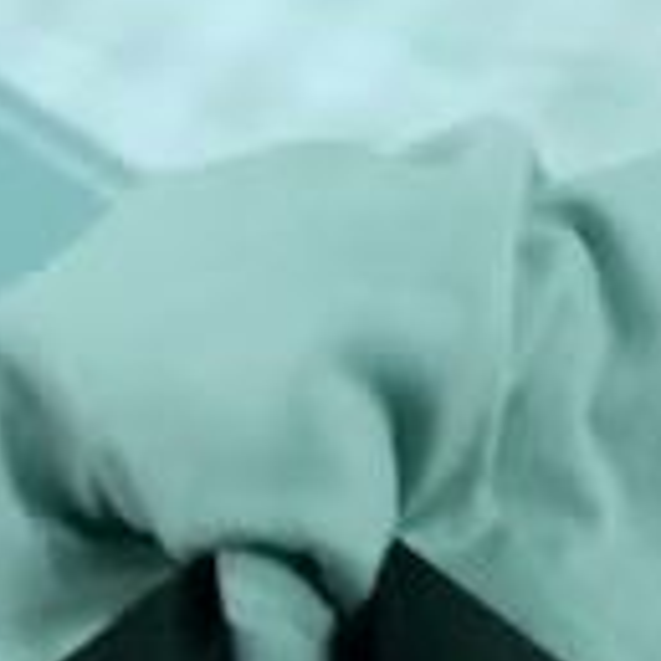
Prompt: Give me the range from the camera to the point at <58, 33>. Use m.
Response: Looks like 0.632 metres.

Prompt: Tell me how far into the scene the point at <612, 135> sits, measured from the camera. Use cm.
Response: The point at <612, 135> sits about 49.9 centimetres away.

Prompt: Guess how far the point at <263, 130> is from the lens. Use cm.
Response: 56.1 centimetres or so.

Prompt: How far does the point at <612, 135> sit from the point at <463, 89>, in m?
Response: Roughly 0.074 metres.

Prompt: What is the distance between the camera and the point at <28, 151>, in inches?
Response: It's 22.8 inches away.

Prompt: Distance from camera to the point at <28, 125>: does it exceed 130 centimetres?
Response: No

